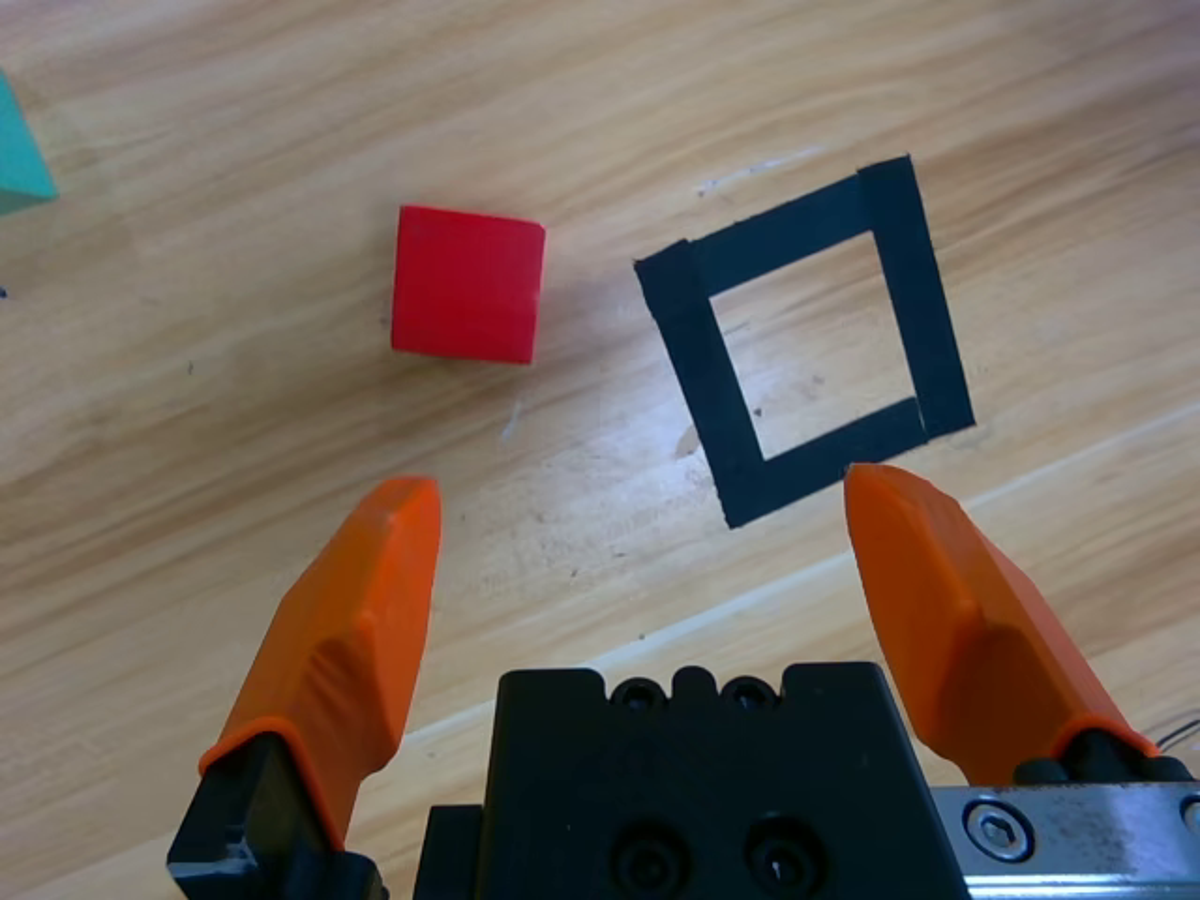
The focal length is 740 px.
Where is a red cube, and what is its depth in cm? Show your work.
Pixel: (471, 282)
Opposite edges: (460, 359), (473, 213)
Size in the image = √((473 - 460)² + (359 - 213)²) = 147 px
Actual size ≈ 4.0 cm
Depth = focal length · actual size / size in the image = 740 · 4.0 / 147 = 20.1 cm
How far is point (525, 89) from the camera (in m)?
0.23
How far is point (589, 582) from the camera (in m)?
0.27
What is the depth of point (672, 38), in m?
0.23
